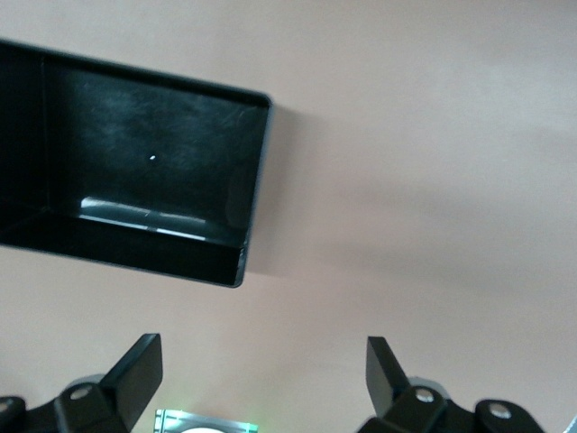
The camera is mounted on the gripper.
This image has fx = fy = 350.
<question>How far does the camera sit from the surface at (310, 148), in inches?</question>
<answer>19.2</answer>
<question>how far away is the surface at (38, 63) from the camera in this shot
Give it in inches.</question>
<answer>17.6</answer>
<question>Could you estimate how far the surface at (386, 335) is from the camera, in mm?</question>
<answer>586</answer>
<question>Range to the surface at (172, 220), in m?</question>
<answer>0.524</answer>
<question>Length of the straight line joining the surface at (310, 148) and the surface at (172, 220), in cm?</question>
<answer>23.2</answer>
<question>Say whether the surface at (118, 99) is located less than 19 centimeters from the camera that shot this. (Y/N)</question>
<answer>N</answer>
